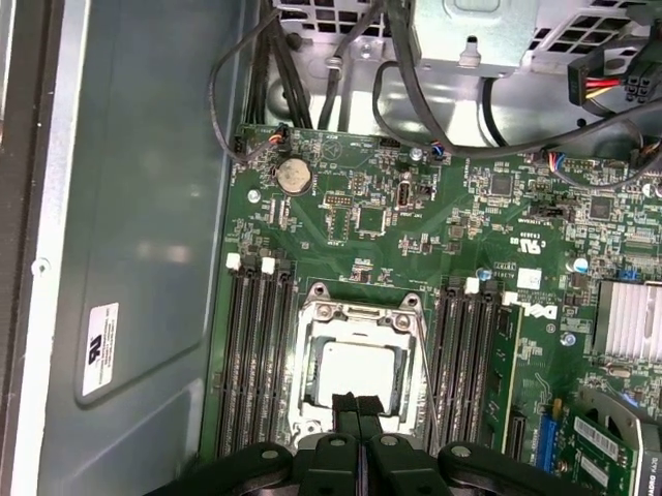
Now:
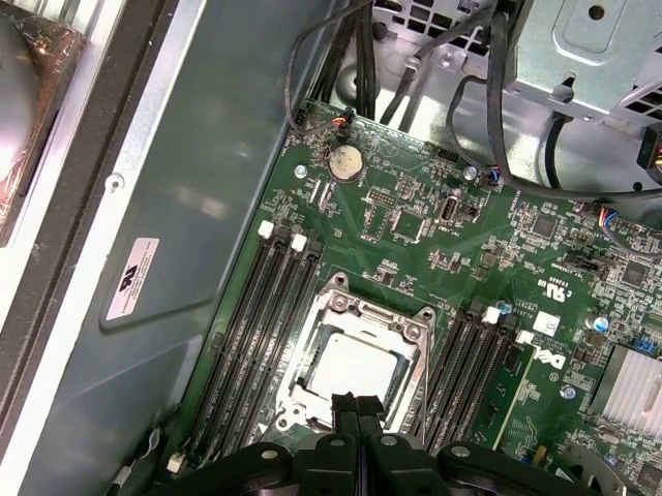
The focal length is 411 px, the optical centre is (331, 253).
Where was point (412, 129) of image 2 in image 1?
[350, 126]
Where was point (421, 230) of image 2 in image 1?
[384, 221]
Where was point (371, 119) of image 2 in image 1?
[308, 127]
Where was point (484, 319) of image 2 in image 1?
[466, 291]
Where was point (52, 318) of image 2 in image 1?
[14, 413]
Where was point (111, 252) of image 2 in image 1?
[56, 333]
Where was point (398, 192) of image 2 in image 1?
[352, 191]
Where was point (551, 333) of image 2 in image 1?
[537, 286]
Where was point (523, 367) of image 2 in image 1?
[515, 327]
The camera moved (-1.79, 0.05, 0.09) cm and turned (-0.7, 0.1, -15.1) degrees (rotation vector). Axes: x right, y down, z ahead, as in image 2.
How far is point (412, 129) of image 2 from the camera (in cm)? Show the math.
Same point in image 1: (350, 126)
Lens distortion: small
Without the rotation = (350, 126) rotated by (0.7, -0.1, 15.1) degrees = (383, 130)
Shift in x = 383 - 412 = -29 px
Pixels from centre = 383 - 331 = 52 px
Depth = (focal length × move right - pixels from centre × move ahead) / shift = (411 × (-1.79) - 52 × 0.09) / (-29) = (-735.69 - 4.68) / (-29) = -740.37 / (-29) = 25.5 cm
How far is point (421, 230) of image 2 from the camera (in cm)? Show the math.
Same point in image 1: (384, 221)
Lens distortion: small
Without the rotation = (384, 221) rotated by (0.7, -0.1, 15.1) degrees = (390, 231)
Shift in x = 390 - 421 = -31 px
Pixels from centre = 390 - 331 = 59 px
Depth = (focal length × move right - pixels from centre × move ahead) / shift = (411 × (-1.79) - 59 × 0.09) / (-31) = (-735.69 - 5.31) / (-31) = -741 / (-31) = 23.9 cm
